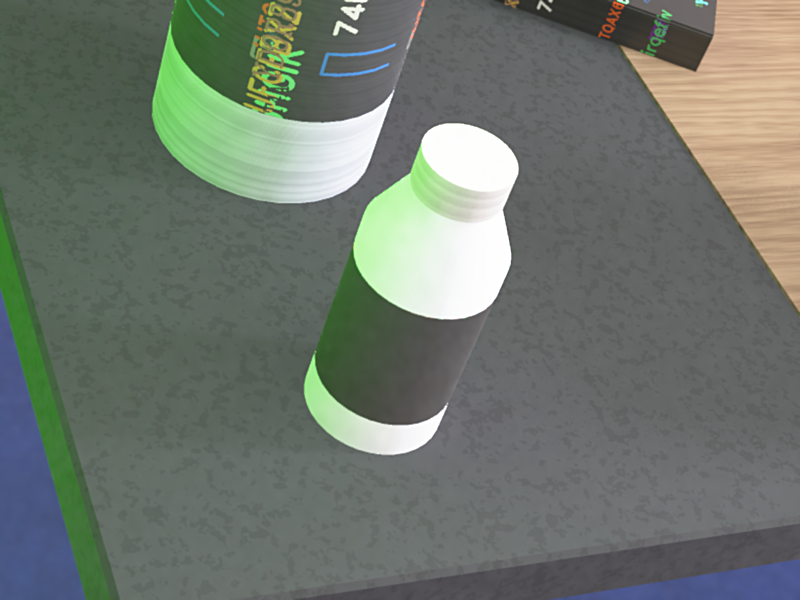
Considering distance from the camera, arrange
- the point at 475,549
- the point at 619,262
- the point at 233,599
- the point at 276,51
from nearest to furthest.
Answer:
the point at 233,599, the point at 475,549, the point at 276,51, the point at 619,262

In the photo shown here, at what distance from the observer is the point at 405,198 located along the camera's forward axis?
50.7 centimetres

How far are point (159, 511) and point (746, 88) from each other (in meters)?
0.387

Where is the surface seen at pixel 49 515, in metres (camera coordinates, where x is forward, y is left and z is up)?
(1.568, 0.327, -0.201)

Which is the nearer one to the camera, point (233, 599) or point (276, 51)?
point (233, 599)

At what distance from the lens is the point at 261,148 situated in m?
0.615

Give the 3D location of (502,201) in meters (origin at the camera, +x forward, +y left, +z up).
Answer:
(0.502, -0.031, 0.029)

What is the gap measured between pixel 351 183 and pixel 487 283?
15.1cm

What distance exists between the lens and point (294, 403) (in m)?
0.565

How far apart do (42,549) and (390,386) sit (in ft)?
3.522

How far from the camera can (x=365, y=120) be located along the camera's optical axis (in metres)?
0.624

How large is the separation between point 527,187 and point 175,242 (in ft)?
0.514

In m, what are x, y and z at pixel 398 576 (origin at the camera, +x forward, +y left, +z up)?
(0.526, 0.000, -0.086)

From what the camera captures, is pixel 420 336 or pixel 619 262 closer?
pixel 420 336

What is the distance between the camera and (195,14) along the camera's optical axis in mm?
598

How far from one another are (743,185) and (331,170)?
0.196m

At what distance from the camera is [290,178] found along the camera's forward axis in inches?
24.66

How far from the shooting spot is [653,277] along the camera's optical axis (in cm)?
66.5

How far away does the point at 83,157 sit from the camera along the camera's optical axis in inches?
24.47

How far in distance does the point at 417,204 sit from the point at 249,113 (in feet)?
0.407

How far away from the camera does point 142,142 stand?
63.7 cm

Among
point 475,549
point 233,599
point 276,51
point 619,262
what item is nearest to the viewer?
point 233,599
